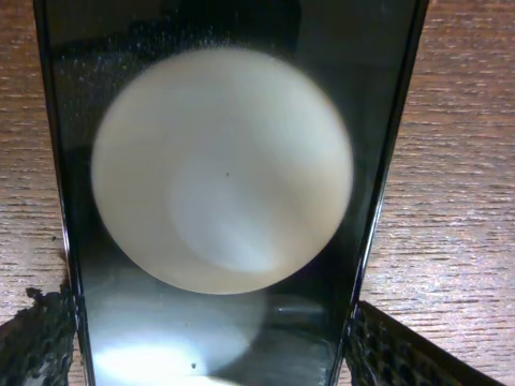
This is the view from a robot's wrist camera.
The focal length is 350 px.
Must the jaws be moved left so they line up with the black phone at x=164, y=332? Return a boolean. True
